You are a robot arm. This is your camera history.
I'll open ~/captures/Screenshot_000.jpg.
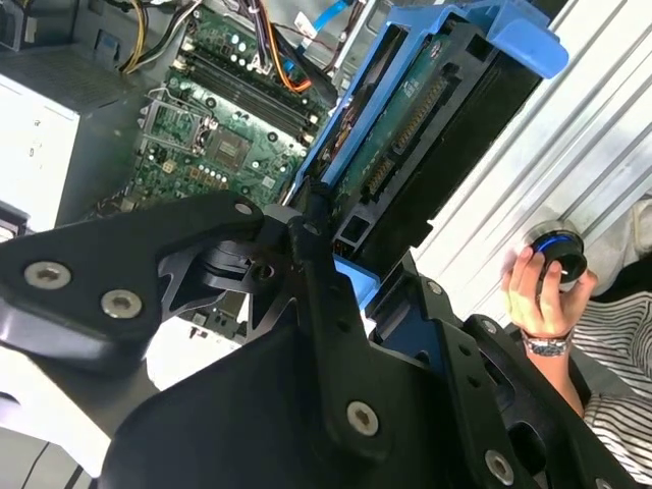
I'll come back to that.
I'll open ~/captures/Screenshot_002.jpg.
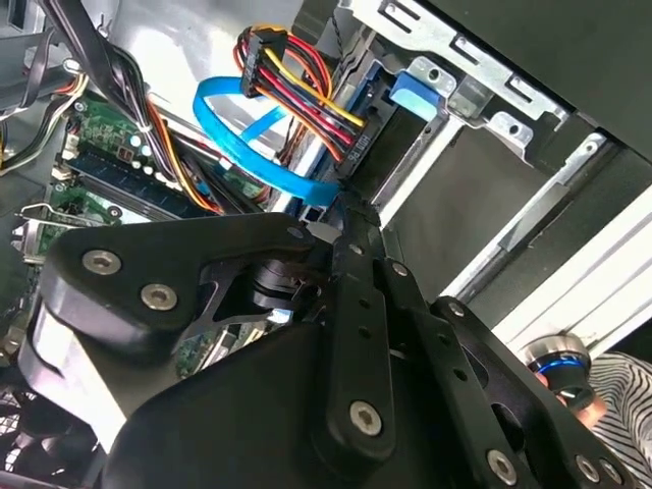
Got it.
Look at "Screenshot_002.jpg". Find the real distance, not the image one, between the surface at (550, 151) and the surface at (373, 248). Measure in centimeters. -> 7.0 cm
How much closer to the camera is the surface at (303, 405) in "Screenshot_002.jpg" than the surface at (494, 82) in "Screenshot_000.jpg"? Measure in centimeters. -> 3.6 cm
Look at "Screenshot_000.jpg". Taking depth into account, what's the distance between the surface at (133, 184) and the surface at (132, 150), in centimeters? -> 5.0 cm
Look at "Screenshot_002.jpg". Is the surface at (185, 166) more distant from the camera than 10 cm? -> yes
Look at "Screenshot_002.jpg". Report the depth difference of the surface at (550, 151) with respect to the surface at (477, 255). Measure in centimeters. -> -2.5 cm
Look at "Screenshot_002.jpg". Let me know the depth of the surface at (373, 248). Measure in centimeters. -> 13.2 cm
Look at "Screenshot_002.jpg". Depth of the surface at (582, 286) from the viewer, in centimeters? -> 37.8 cm
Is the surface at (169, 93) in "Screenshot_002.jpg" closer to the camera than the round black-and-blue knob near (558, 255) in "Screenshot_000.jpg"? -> yes
